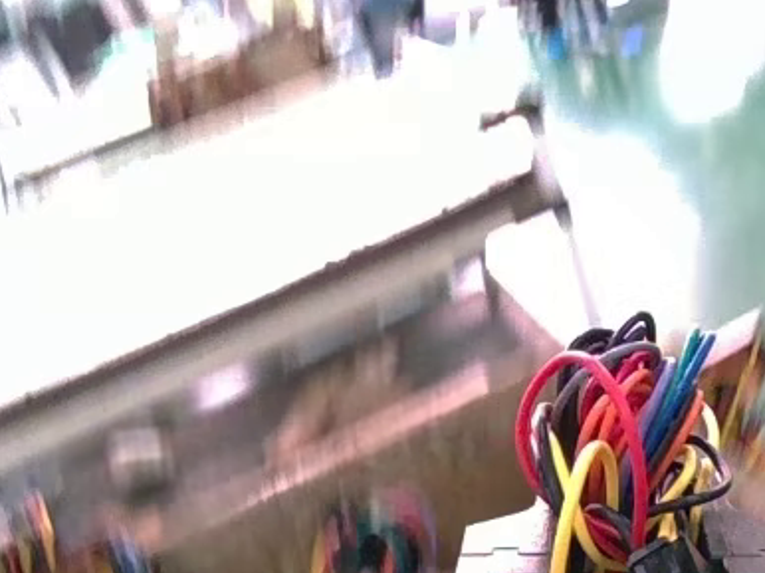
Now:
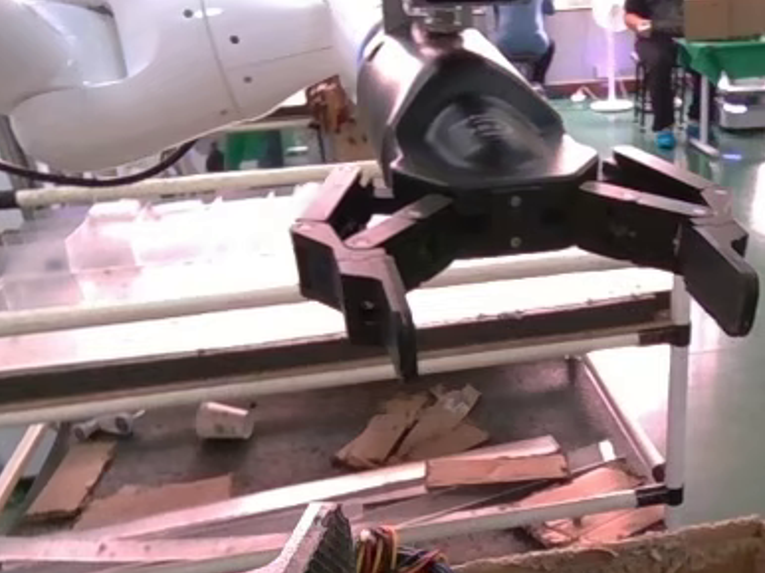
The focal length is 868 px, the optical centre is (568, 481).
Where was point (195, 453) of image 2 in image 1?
[119, 508]
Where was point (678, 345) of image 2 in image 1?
[563, 219]
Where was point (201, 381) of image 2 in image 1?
[43, 422]
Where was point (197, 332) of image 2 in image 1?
[27, 369]
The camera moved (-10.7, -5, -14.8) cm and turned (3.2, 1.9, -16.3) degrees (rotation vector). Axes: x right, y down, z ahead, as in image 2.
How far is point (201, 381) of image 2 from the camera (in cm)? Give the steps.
In image 1: (43, 422)
Lens distortion: small
With the camera's turn undone = (43, 422) rotated by (-3.2, -1.9, 16.3) degrees = (39, 318)
Disparity in x = 39 - 201 = -162 px
Pixels from centre = 39 - 568 = -529 px
Depth = (focal length * move right - pixels from centre * move ahead) / disparity = (868 * (-10.7) - (-529) * (-14.8)) / (-162) = (-9287.6 - 7829.2) / (-162) = -17116.8 / (-162) = 105.7 cm
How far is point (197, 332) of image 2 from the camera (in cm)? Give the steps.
In image 1: (27, 369)
Lens distortion: small
With the camera's turn undone = (27, 369) rotated by (-3.2, -1.9, 16.3) degrees = (40, 263)
Disparity in x = 40 - 197 = -157 px
Pixels from centre = 40 - 568 = -528 px
Depth = (focal length * move right - pixels from centre * move ahead) / disparity = (868 * (-10.7) - (-528) * (-14.8)) / (-157) = (-9287.6 - 7814.4) / (-157) = -17102 / (-157) = 108.9 cm
